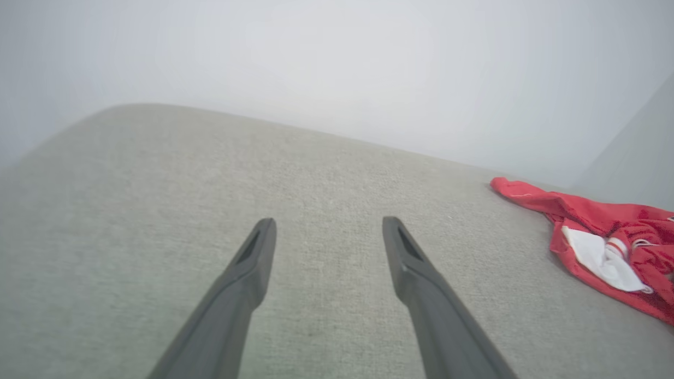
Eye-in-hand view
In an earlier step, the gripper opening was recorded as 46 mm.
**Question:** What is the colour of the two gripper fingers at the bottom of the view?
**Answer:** Dark grey

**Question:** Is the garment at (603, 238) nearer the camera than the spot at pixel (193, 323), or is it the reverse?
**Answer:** The spot at pixel (193, 323)

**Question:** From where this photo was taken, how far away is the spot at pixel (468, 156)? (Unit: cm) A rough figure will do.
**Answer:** 63 cm

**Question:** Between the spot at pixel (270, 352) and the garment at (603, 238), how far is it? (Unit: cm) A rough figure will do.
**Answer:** 39 cm

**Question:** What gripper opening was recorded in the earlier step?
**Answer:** The recorded gripper opening was 46 mm.

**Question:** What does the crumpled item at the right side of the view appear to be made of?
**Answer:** Fabric

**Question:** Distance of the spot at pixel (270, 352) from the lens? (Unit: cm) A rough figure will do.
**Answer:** 17 cm

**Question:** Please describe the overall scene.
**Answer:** Two gripper fingers extend over a broad, mostly empty greyish surface. A crumpled red and white cloth item lies towards the right edge, and a pale, plain background is visible behind the surface.

